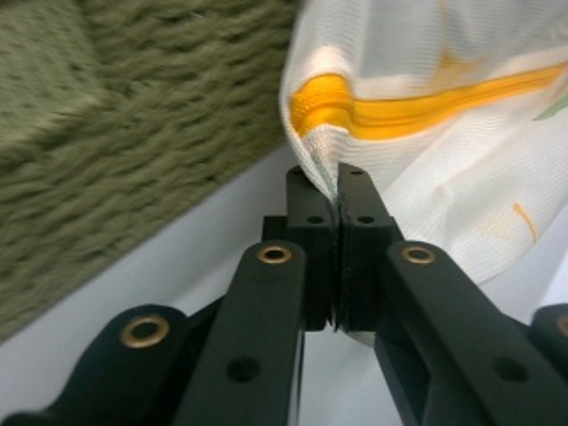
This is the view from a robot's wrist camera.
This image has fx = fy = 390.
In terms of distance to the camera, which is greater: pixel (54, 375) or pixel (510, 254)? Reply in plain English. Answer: Probably pixel (510, 254).
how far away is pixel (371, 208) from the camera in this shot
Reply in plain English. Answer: Around 4 in.
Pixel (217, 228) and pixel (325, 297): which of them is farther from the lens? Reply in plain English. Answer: The more distant is pixel (217, 228).
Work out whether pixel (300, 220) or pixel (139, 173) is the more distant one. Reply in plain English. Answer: The more distant is pixel (139, 173).
